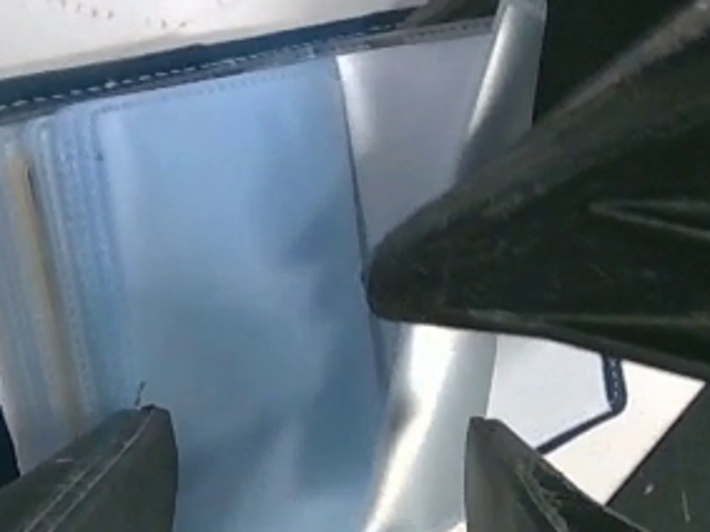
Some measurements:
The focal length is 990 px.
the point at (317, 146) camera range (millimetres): 168
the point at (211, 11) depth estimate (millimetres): 172
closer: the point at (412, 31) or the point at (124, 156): point at (124, 156)
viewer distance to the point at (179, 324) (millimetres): 153
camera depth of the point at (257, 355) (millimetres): 163
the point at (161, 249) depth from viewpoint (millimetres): 149
